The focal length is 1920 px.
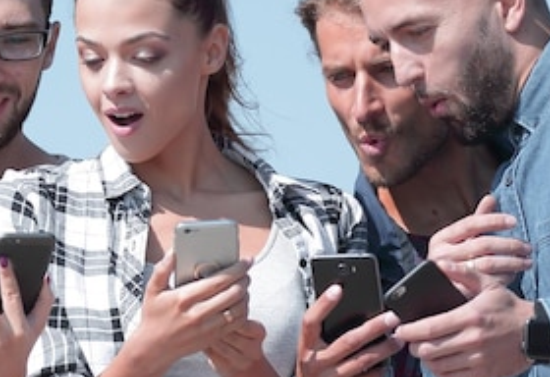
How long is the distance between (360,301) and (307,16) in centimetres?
156

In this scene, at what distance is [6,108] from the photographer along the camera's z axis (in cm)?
637

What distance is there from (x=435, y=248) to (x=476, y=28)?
724 millimetres

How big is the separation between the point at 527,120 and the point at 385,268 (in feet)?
3.35

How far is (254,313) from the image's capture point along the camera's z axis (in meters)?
5.61

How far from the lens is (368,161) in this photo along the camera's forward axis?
20.8 ft

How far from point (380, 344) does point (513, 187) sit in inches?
25.4

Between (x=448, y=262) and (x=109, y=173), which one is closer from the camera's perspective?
(x=448, y=262)

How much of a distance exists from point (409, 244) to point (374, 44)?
0.67 meters

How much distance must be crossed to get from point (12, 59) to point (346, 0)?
1.13 m

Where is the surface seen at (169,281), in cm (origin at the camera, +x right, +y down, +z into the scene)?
(-29, 26, 537)

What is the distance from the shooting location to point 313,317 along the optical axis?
17.6 feet

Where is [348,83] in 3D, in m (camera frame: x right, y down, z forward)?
(0.24, -0.35, 6.39)

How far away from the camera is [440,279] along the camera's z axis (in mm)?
4908

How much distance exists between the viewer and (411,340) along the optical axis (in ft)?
15.5

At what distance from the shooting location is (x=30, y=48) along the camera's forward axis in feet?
21.1

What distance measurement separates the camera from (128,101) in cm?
571

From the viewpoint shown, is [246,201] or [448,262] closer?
[448,262]

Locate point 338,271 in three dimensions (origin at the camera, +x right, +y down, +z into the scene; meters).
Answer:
(0.18, 0.23, 5.31)

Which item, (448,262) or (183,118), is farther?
(183,118)

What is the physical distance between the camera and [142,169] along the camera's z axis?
19.5ft
